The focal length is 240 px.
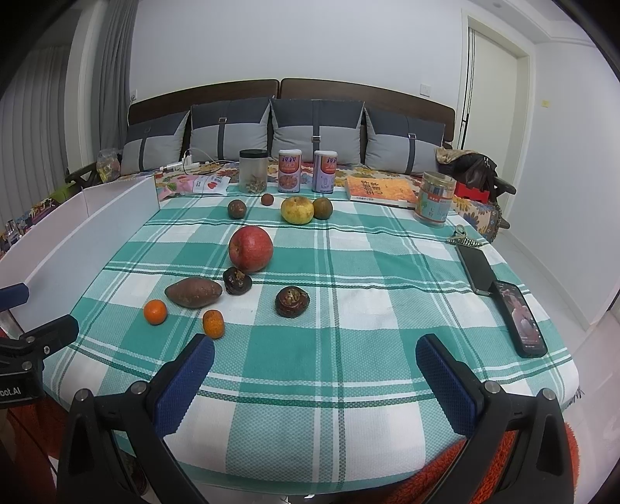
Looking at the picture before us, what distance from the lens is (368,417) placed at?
0.615 feet

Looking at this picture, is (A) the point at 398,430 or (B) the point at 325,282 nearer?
(A) the point at 398,430

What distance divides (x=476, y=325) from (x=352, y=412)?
0.223m

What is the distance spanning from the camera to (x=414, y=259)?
40.9 cm

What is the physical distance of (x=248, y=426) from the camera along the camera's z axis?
0.566ft

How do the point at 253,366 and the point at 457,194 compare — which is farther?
the point at 457,194

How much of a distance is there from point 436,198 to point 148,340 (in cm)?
62.5

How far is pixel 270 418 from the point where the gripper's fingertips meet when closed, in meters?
0.120

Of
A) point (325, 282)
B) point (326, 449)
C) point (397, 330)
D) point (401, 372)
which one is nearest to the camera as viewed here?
point (326, 449)

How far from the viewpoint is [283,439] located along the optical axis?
0.166 meters

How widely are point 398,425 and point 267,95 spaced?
1.725 m

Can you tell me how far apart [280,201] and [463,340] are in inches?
20.13

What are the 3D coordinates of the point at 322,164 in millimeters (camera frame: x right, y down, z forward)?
(25, -278, 615)

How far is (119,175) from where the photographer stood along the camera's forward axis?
47.49 inches

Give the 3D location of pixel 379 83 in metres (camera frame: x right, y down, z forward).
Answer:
(0.466, -1.300, 1.281)

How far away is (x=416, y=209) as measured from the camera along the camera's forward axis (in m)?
0.569

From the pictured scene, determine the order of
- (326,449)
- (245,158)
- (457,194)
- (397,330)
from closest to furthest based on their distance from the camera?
(326,449) < (397,330) < (245,158) < (457,194)

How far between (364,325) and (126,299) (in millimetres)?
344

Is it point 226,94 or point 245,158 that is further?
point 226,94

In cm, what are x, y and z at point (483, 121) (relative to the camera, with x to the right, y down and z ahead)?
(157.2, -133.6, 148.2)

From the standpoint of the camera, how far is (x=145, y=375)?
0.191 metres

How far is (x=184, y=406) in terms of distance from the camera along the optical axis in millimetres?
71

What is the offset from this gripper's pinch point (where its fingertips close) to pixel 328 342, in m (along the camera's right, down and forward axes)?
(0.015, 0.049, 0.130)

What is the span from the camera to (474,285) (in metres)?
0.350

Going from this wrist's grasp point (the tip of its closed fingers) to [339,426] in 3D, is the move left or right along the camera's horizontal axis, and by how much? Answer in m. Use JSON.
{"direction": "right", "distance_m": 0.022}

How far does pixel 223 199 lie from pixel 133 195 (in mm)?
250

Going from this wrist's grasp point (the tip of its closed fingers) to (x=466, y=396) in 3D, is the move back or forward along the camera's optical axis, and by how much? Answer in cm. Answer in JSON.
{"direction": "back", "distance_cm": 7.0}
